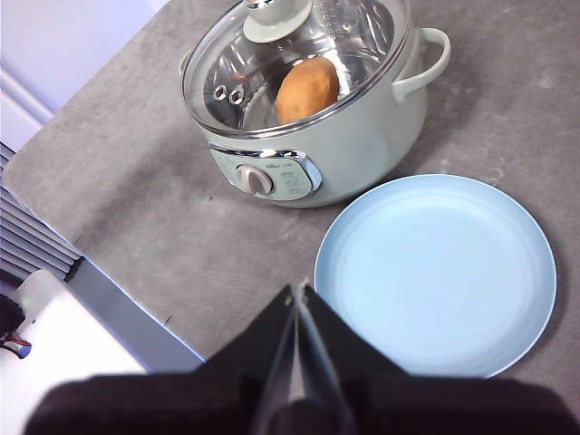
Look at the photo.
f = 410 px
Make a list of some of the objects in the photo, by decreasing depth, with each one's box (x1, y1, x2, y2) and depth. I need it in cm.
1. glass pot lid: [182, 0, 410, 138]; 46.6 cm
2. light blue plate: [314, 175, 556, 377]; 37.1 cm
3. electric cooking pot: [179, 0, 450, 208]; 34.3 cm

